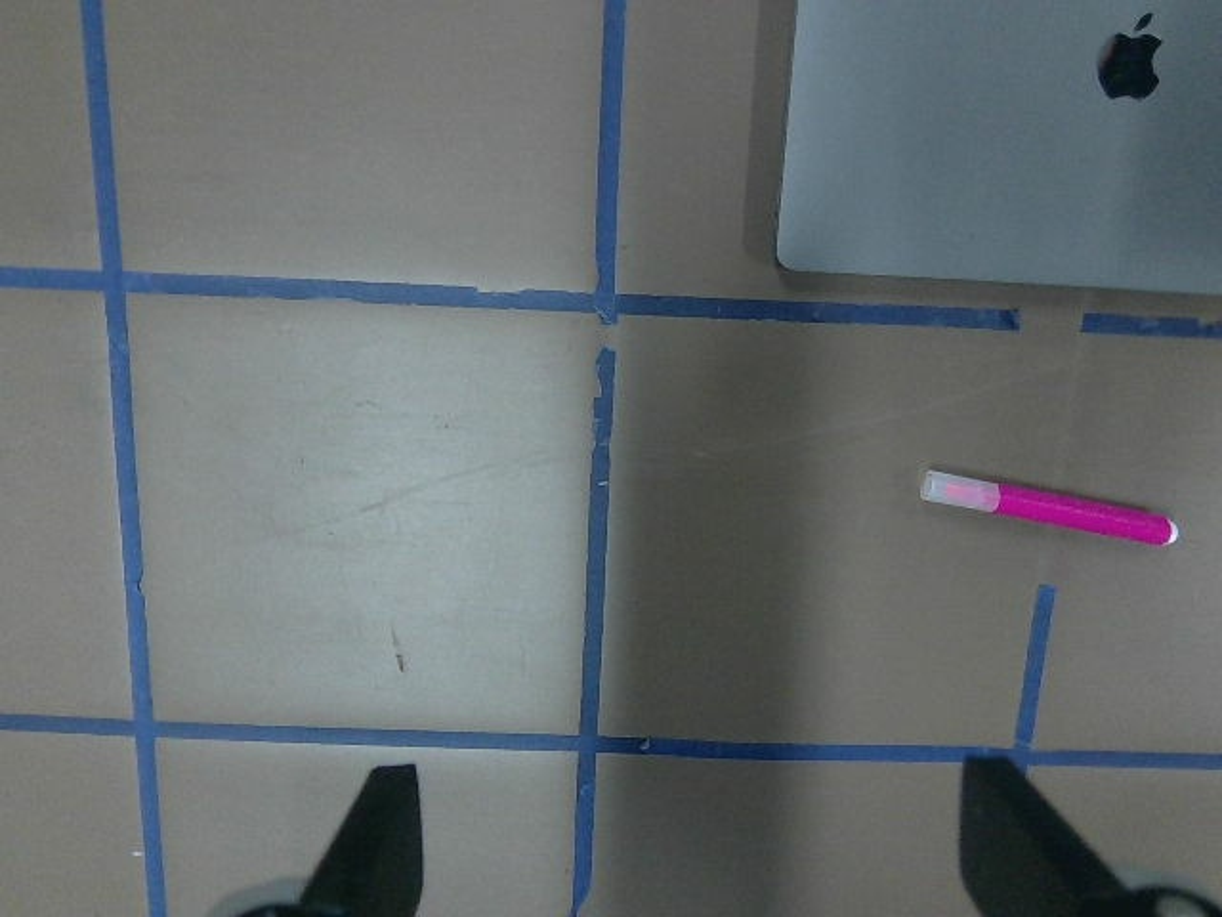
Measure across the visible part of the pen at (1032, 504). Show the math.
Physical size ≈ 13.5 cm
Edge pixels: (922, 483), (1177, 533)
Size in pixels = √((1177 - 922)² + (533 - 483)²) = 260 px
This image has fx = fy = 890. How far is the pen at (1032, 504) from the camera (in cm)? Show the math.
Depth = focal length · physical size / size in pixels = 890 · 13.5 / 260 = 46.2 cm
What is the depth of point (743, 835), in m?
0.50
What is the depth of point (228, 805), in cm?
49.2
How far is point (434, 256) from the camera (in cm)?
42.9
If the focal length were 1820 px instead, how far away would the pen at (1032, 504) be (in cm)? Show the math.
Depth = focal length · physical size / size in pixels = 1820 · 13.5 / 260 = 94.5 cm
